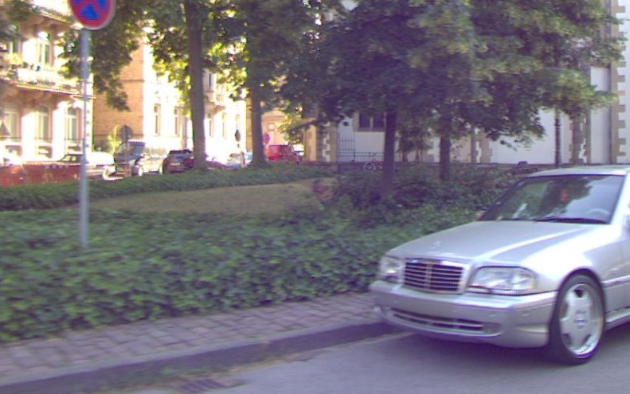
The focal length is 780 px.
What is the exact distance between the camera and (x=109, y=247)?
7.43 metres

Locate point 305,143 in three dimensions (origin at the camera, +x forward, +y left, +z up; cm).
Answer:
(4506, 50, 295)

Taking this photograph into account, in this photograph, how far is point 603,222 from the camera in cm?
613

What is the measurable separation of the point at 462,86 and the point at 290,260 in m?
2.99

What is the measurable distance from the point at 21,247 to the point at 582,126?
92.2 ft

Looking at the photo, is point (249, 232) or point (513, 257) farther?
point (249, 232)

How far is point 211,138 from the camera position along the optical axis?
70.9 meters

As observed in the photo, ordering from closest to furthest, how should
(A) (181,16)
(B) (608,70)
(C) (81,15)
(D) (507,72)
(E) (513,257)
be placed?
(E) (513,257)
(C) (81,15)
(D) (507,72)
(A) (181,16)
(B) (608,70)

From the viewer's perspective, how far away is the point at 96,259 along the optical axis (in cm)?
701

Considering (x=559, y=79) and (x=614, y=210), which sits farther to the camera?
(x=559, y=79)

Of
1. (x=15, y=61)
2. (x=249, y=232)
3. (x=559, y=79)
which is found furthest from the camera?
(x=15, y=61)

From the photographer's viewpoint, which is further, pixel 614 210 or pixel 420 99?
pixel 420 99

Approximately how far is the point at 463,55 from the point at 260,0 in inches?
138

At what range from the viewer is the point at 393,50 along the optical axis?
10356 millimetres

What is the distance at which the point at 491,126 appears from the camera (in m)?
10.8

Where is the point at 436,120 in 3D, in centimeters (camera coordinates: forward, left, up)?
(1344, -213, 128)

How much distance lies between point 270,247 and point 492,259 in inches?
118

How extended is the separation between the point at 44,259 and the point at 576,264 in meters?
4.37

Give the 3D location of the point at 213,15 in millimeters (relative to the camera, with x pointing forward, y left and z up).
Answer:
(30020, 3866, 6686)

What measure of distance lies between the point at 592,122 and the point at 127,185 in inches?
799

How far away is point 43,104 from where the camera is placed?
4795 cm

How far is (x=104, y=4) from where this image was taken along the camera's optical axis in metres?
7.59

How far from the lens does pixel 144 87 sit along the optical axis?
5915 cm
